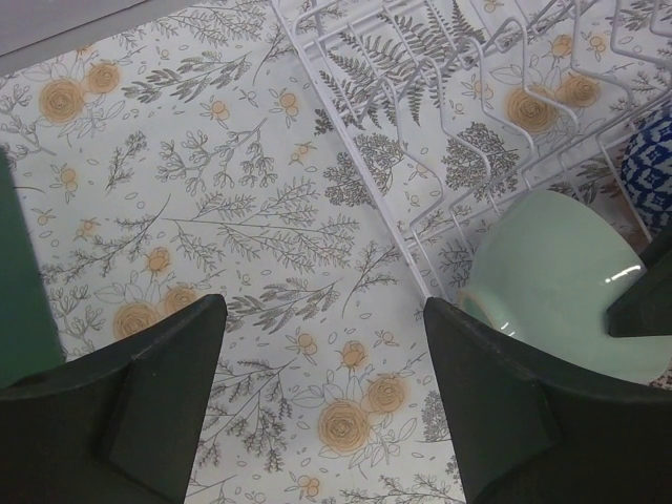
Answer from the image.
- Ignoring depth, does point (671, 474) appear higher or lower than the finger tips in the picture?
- lower
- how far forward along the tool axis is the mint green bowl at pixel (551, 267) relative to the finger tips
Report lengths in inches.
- 1.5 inches
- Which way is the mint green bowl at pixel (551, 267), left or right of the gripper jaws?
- right
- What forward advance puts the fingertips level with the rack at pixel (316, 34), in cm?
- 27.5 centimeters
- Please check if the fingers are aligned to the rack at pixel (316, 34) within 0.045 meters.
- yes
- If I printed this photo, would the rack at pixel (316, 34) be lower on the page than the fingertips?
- no
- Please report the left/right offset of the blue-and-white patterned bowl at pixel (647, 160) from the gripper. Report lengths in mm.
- right by 213 millimeters
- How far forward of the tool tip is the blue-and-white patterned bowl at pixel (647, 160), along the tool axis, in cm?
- 14.2 centimeters
